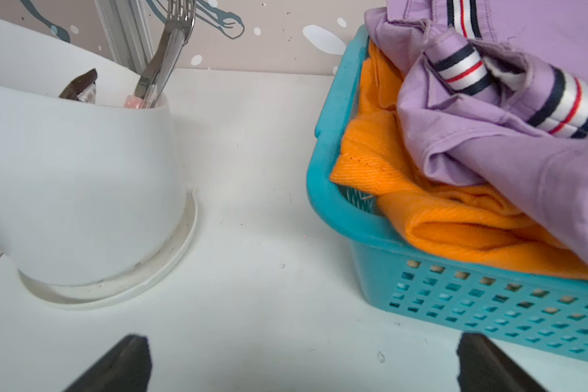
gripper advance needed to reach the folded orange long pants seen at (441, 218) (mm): 27
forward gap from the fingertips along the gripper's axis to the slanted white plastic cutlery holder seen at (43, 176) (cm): 6.9
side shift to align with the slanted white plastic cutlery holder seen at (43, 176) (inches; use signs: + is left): +4.7
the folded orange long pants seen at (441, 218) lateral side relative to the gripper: right
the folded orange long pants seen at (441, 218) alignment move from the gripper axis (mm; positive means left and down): [-45, -22]
